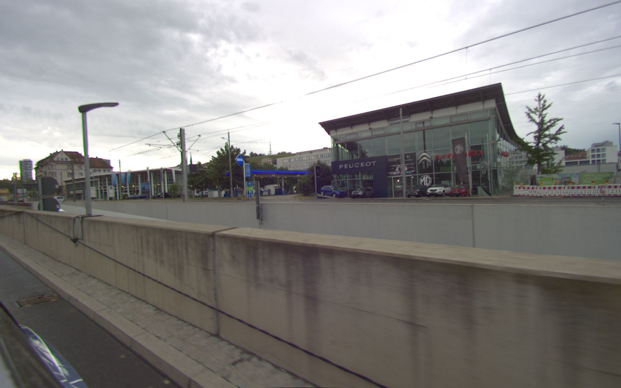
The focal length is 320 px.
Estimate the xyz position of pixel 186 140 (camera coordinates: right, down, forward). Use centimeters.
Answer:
(-1128, -483, 3060)

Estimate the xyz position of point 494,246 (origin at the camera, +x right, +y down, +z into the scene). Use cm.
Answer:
(569, 158, 974)

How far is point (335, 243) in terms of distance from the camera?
44.7 ft

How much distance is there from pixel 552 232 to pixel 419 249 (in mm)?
3817

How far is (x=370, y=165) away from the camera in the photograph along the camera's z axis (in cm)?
4787

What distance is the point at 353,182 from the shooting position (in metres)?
49.8

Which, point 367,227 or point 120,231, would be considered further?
point 120,231

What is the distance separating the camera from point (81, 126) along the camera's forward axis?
6.02m

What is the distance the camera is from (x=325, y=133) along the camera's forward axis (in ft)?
172

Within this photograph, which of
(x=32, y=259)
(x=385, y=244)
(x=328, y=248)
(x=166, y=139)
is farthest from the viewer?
(x=166, y=139)

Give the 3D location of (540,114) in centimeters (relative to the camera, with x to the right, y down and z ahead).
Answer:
(2943, -956, 4049)

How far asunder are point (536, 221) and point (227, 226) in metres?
14.7

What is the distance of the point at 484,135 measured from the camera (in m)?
43.1

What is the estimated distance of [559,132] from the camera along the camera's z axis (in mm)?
39008

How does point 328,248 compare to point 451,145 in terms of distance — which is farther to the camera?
point 451,145

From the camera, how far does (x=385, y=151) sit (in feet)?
152

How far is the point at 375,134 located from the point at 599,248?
135 ft

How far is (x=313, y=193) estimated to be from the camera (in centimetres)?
5514

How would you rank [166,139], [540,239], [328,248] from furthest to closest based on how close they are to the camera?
[166,139], [328,248], [540,239]

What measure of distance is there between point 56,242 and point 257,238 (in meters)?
10.4

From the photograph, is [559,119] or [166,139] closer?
[166,139]

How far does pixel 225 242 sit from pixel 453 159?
1128 inches

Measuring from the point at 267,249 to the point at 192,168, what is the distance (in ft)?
147
